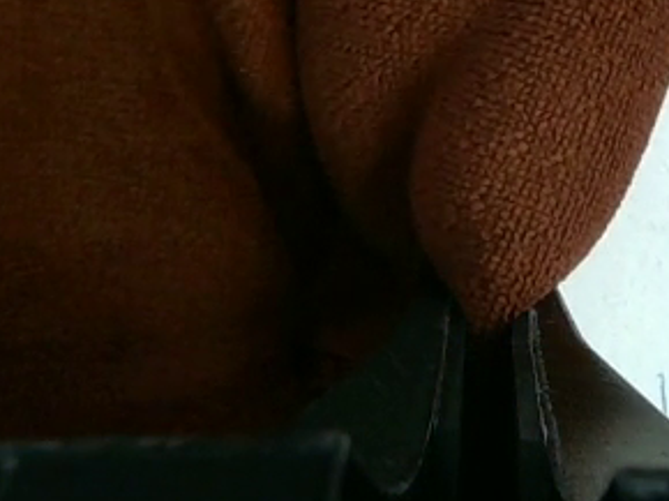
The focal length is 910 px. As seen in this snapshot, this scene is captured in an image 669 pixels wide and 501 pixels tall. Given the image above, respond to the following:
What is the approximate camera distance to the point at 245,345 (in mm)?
154

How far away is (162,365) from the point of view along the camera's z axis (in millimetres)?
146

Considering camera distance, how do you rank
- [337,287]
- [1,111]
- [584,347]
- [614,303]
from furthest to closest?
1. [614,303]
2. [337,287]
3. [1,111]
4. [584,347]

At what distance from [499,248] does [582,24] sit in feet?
0.12

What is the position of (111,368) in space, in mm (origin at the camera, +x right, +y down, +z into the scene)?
(-32, 17, 142)

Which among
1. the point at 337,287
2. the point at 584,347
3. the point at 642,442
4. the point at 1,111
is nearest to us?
the point at 642,442

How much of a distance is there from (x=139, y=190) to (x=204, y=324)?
2.4 centimetres

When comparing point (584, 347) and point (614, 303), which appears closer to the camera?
point (584, 347)

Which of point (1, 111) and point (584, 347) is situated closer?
point (584, 347)

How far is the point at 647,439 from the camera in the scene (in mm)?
79

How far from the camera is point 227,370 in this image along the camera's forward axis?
15.3cm

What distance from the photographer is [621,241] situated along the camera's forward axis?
0.713ft

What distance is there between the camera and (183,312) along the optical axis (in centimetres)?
14.6

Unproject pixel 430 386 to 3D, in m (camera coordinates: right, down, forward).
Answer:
(0.010, 0.014, 0.095)

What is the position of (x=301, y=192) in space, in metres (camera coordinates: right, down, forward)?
(-0.005, -0.010, 0.154)

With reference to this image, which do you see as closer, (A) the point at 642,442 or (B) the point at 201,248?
(A) the point at 642,442

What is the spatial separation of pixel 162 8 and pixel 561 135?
61 mm

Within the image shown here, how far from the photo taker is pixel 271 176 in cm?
15.3

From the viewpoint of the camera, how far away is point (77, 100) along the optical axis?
0.431 ft

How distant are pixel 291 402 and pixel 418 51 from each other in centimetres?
6.5

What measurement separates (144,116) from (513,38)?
0.06 m

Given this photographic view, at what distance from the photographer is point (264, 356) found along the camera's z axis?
15.7 cm
